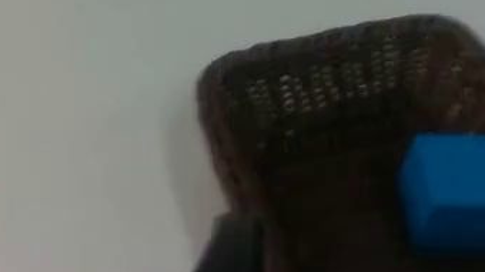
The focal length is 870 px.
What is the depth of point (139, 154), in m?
0.60
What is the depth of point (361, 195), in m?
0.56
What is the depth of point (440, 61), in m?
0.58
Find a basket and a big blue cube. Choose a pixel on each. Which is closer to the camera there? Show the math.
Basket: pixel (311, 118), depth ≈ 59.5 cm
Big blue cube: pixel (460, 201), depth ≈ 48.7 cm
Compare the depths: 48.7 < 59.5
Answer: big blue cube
